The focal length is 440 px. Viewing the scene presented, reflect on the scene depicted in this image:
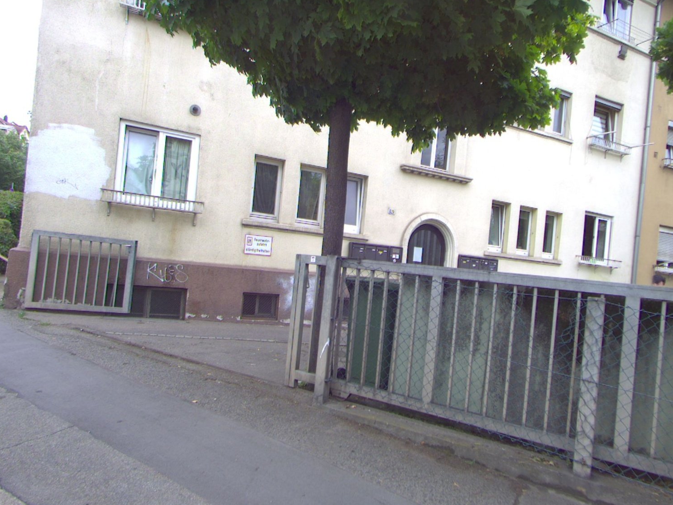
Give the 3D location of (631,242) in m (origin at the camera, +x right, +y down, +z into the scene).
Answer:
(8.17, -0.26, 11.92)

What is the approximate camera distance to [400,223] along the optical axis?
9.19 m

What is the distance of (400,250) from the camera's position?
9.06 metres

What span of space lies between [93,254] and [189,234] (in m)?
1.44

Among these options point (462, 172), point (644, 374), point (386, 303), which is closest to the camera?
point (644, 374)

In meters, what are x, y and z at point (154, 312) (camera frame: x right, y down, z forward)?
(-3.01, 0.97, 7.53)

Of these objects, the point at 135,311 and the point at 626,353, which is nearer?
the point at 626,353

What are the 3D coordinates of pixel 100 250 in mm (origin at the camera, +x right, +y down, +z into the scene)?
(-3620, -36, 7048)

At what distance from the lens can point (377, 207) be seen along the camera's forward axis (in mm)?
8977

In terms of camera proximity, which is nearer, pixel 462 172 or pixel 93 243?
pixel 93 243

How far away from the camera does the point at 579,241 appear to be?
36.6ft

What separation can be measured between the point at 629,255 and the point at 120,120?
1260cm

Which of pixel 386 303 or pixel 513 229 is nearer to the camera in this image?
pixel 386 303

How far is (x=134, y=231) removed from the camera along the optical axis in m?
7.36

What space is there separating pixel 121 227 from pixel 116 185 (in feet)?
2.11

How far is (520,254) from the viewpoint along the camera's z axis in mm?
10608

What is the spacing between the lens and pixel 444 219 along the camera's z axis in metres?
9.50

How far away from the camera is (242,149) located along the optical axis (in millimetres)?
7953

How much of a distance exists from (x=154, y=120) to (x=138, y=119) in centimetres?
24

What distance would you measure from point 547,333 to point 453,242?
6.69 metres

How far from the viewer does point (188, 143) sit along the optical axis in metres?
7.76

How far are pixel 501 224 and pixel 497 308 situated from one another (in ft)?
25.9

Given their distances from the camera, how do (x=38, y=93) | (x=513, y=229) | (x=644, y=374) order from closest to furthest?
(x=644, y=374) → (x=38, y=93) → (x=513, y=229)
